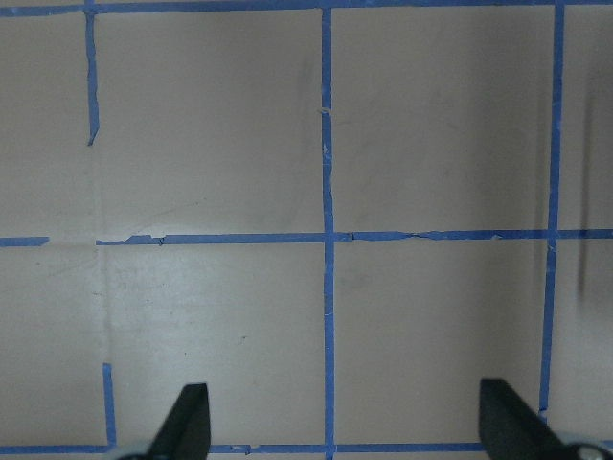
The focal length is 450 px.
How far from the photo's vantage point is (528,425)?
11.5 cm

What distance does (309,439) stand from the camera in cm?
50.1

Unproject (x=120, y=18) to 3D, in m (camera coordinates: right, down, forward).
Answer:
(-0.192, -0.216, 0.454)

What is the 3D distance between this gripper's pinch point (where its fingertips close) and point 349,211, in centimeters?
32.4

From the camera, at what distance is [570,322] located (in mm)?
485

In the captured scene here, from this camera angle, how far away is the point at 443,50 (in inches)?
17.92

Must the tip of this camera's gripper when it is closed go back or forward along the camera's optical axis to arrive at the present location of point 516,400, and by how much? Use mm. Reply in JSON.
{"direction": "back", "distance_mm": 33}

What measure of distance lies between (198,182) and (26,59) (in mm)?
217

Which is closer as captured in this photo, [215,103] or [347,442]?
[215,103]

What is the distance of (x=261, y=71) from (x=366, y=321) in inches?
11.31

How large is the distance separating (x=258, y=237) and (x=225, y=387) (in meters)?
0.173

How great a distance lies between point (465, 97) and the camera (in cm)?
46.0

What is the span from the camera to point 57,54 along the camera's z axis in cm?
45.8

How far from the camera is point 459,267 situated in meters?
0.479

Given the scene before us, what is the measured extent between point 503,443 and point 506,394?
1.4 cm

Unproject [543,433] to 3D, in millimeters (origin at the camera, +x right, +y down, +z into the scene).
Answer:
(59, 51, 111)

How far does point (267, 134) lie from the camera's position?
0.465 m

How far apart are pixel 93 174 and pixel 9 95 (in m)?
0.119

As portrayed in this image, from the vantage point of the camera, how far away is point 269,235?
1.564 ft

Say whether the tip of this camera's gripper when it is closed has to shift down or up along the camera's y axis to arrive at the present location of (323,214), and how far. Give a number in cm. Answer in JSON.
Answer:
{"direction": "up", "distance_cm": 7.5}

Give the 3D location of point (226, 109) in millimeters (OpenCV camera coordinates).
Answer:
(-85, -125, 463)

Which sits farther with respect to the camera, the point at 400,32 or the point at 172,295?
the point at 172,295

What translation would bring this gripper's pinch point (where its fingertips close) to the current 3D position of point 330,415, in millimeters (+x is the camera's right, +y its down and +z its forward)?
(13, 149, 337)

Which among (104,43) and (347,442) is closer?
(104,43)

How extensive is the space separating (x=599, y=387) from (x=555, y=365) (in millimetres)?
58
